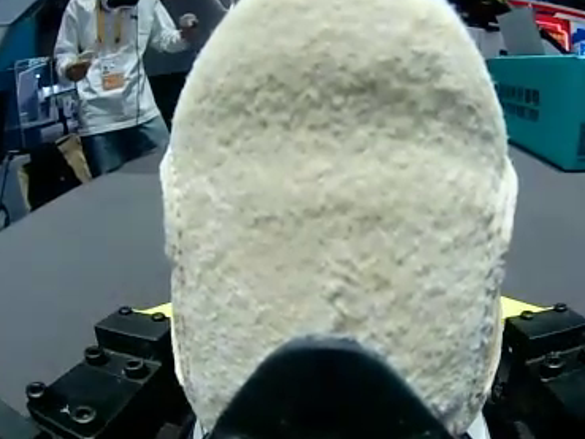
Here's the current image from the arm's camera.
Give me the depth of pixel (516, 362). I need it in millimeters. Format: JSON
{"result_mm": 63}
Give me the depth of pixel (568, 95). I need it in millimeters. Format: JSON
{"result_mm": 268}
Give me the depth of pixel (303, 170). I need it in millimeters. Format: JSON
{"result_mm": 51}
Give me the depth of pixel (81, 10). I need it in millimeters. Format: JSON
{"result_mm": 920}
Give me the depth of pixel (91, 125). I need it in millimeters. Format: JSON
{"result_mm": 1130}
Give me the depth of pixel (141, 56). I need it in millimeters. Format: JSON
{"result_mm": 1207}
